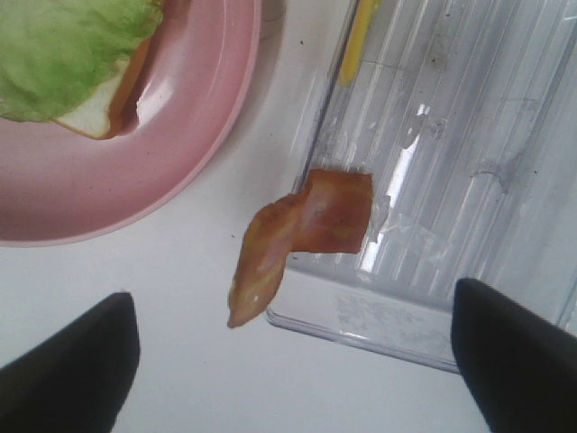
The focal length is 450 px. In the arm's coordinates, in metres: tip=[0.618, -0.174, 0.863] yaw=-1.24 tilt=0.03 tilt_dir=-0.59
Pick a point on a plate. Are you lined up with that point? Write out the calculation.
Plate: at (70, 187)
Going straight down, the gripper lands at: (283, 252)
Gap right in the picture ≈ -0.099 m
Gap up in the picture ≈ 0.000 m
Picture right, in the arm's axes = (cos(yaw), sin(yaw)) = (cos(-1.24), sin(-1.24)) = (0.325, -0.946)
Picture up, in the arm's axes = (-sin(yaw), cos(yaw)) = (0.946, 0.325)
Move = gap right * picture right + gap up * picture up = -0.099 * (0.325, -0.946) + 0.000 * (0.946, 0.325) = (-0.032, 0.094) m
Goal = tip + move = (0.618, -0.174) + (-0.032, 0.094) = (0.586, -0.080) m
Length of the move = sqrt((-0.032)^2 + 0.094^2) = 0.099 m
Lined up (within 0.02 m)? 0.099 >= 0.02, so no
